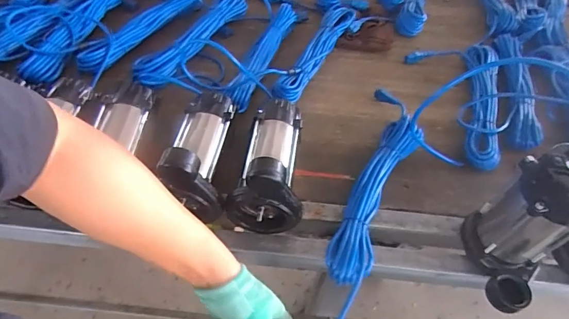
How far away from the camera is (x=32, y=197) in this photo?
0.379m

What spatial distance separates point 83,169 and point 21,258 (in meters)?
1.221

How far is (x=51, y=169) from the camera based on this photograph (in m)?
0.360

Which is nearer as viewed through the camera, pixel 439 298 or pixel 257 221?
pixel 257 221

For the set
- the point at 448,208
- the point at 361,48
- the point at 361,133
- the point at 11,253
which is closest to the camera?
the point at 448,208

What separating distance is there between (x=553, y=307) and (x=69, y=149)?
154.7cm

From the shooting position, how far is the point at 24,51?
82.0cm

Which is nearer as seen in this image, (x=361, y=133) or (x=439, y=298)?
(x=361, y=133)

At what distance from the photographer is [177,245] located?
43.2cm

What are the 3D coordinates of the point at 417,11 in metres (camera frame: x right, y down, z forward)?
(0.339, -0.378, 0.998)

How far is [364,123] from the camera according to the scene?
807 mm

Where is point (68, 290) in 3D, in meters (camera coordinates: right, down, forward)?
(-0.737, 0.450, 1.335)

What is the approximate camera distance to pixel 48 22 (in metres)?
0.831

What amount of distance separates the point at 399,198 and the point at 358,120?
18.6cm

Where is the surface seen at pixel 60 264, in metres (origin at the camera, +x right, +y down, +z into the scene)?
(-0.778, 0.363, 1.354)

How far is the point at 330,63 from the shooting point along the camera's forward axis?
2.985ft

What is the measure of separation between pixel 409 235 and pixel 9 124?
604mm

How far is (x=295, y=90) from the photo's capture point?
812 millimetres

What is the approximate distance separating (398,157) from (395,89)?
0.222 meters

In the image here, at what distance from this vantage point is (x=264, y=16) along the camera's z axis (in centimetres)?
102.0

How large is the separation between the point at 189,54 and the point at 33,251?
971 millimetres

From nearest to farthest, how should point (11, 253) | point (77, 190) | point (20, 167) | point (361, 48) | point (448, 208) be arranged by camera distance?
1. point (20, 167)
2. point (77, 190)
3. point (448, 208)
4. point (361, 48)
5. point (11, 253)

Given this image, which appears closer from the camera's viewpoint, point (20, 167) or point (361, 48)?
point (20, 167)
